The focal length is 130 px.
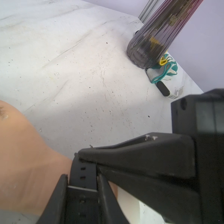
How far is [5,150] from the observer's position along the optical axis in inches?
3.67

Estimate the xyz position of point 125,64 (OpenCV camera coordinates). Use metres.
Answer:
(0.033, -0.127, 0.374)

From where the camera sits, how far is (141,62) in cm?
40.6

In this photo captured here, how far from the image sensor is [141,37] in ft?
1.236

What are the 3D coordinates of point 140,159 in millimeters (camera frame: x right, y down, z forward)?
(18, 29, 90)

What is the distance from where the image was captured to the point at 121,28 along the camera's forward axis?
502 mm

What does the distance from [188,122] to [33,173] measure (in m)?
0.119

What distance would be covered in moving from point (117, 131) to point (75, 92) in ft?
0.334

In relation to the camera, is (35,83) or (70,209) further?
(35,83)

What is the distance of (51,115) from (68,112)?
0.027 meters

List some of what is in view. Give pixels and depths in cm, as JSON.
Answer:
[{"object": "watch", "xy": [82, 172], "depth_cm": 9.1}]

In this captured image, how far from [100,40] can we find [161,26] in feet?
0.513

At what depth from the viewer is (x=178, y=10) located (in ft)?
1.088

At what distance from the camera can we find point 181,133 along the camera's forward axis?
0.098m

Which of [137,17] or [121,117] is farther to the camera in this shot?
[137,17]

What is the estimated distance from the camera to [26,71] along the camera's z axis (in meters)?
0.183

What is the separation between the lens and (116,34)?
44.9 centimetres

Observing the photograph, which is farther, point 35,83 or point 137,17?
point 137,17
